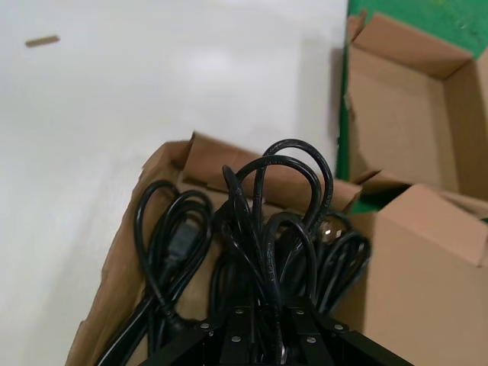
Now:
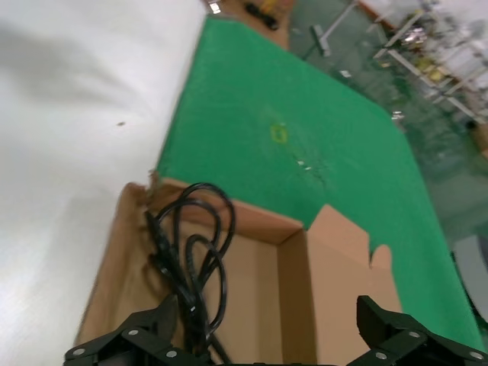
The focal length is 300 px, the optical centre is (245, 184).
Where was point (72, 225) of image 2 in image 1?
[307, 53]
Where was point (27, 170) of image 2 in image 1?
[274, 19]
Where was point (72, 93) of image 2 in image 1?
out of view
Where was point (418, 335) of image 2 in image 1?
on the gripper
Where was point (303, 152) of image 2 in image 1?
[458, 12]
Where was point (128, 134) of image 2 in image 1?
out of view
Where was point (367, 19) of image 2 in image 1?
out of view
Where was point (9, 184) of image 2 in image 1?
[268, 27]
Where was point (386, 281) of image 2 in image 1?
out of view
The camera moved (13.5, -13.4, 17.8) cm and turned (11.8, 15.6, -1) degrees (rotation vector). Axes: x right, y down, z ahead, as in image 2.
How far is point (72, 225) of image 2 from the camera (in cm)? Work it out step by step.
Match in image 1: (307, 53)
Lens distortion: small
Corrected for the turn = (307, 53) rotated by (-11.8, -15.6, 1) degrees = (224, 124)
Disparity in x = 224 − 72 = 152 px
Pixels from centre = 224 − 245 = -21 px
Depth = (focal length × move right − pixels from centre × move ahead) ÷ disparity = (300 × 13.5 − (-21) × 17.8) ÷ 152 = (4050 − (-373.8)) ÷ 152 = 4423.8 ÷ 152 = 29.1 cm
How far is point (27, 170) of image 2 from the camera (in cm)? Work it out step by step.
Match in image 1: (274, 19)
Lens distortion: small
Corrected for the turn = (274, 19) rotated by (-11.8, -15.6, 1) degrees = (195, 91)
Disparity in x = 195 − 27 = 168 px
Pixels from centre = 195 − 245 = -50 px
Depth = (focal length × move right − pixels from centre × move ahead) ÷ disparity = (300 × 13.5 − (-50) × 17.8) ÷ 168 = (4050 − (-890)) ÷ 168 = 4940 ÷ 168 = 29.4 cm
